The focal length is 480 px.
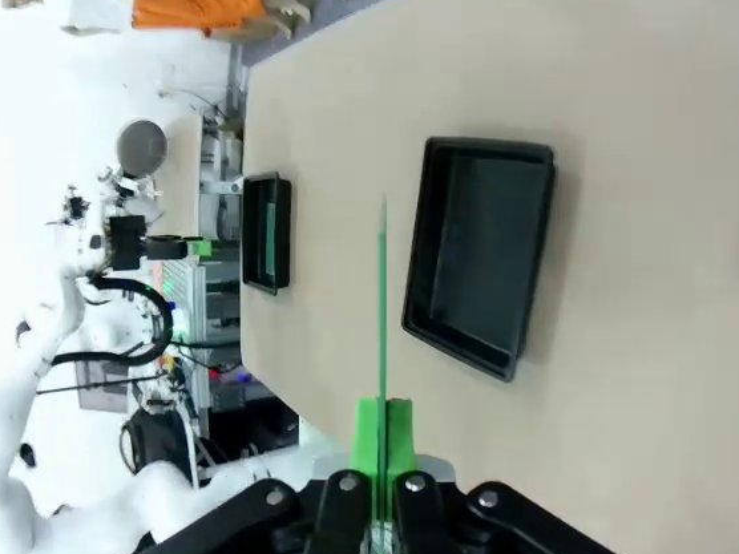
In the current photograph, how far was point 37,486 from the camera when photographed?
6.673 ft

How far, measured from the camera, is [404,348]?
1.704ft

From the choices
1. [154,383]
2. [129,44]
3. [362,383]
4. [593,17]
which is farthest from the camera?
[129,44]

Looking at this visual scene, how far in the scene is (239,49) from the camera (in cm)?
307.5

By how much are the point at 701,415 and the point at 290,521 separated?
11.72 inches

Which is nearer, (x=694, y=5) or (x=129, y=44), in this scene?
(x=694, y=5)

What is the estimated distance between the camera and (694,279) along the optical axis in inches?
10.50

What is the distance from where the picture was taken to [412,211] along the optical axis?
49.9 centimetres

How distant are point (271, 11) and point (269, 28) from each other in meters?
0.216

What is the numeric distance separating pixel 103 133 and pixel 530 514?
3.234 metres

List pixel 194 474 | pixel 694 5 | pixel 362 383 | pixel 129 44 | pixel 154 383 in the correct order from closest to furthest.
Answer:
pixel 694 5
pixel 362 383
pixel 194 474
pixel 154 383
pixel 129 44

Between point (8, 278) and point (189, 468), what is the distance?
1.754 meters

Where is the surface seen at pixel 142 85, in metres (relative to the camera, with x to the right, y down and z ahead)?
(-1.495, -1.279, 2.738)

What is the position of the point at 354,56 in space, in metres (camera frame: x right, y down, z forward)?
(-0.020, -0.286, 0.573)

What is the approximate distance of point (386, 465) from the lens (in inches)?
4.44

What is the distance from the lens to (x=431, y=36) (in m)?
0.460

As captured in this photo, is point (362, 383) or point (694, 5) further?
point (362, 383)

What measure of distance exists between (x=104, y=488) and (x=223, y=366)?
1.327 meters

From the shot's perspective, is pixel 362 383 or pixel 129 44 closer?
pixel 362 383

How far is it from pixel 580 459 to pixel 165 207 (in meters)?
2.086

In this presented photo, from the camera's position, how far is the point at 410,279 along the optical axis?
45.7cm

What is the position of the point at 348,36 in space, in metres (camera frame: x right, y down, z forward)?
(-0.028, -0.321, 0.581)

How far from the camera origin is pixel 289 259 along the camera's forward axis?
2.407 feet
